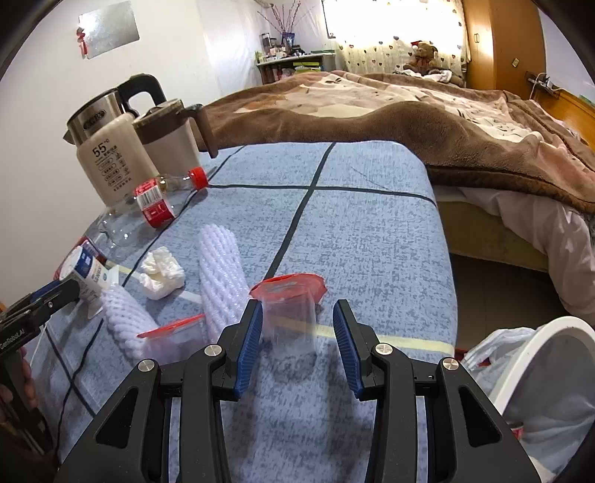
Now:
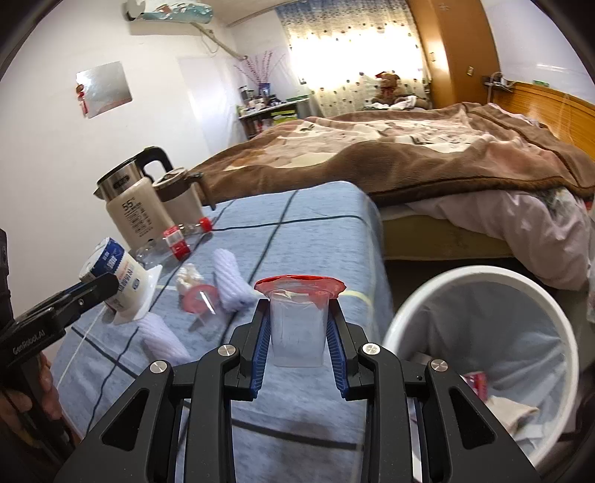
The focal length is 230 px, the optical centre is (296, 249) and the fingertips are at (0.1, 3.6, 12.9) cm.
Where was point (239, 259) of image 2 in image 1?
[244, 243]
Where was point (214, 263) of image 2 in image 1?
[201, 250]
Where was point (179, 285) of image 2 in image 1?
[143, 283]
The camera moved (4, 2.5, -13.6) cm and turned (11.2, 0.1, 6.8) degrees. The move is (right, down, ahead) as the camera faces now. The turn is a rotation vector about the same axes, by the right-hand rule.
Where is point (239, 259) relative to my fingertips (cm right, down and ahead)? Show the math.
Same point in image 1: (244, 243)
Lens distortion: small
With the camera's turn undone = (244, 243) rotated by (-11.2, -0.1, -6.8) degrees = (245, 295)
Shift in y = 295 - 259 = 36 px
Pixels from centre = 295 - 249 = 46 px
Depth = (focal length × move down - pixels from centre × move ahead) / shift = (230 × 2.5 - 46 × (-13.6)) / 36 = (575 - (-625.6)) / 36 = 1200.6 / 36 = 33.3 cm
Right of the camera ≈ -8.4 cm
Down from the camera ≈ 1.4 cm
Offset = (right, down, depth) - fingertips = (-8.4, 1.4, 33.3) - (0.1, 3.6, 12.9) = (-8.5, -2.2, 20.4) cm
Is that point where the fingertips would close? no
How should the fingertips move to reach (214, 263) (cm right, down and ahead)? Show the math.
Same point in image 1: (201, 250)
Lens distortion: small
With the camera's turn undone = (201, 250) rotated by (-11.2, -0.1, -6.8) degrees = (202, 307)
Shift in y = 307 - 263 = 44 px
Pixels from centre = 307 - 249 = 58 px
Depth = (focal length × move down - pixels from centre × move ahead) / shift = (230 × 2.5 - 58 × (-13.6)) / 44 = (575 - (-788.8)) / 44 = 1363.8 / 44 = 31.0 cm
Right of the camera ≈ -11.6 cm
Down from the camera ≈ 1.9 cm
Offset = (right, down, depth) - fingertips = (-11.6, 1.9, 31.0) - (0.1, 3.6, 12.9) = (-11.7, -1.7, 18.1) cm
Is that point where the fingertips would close? no
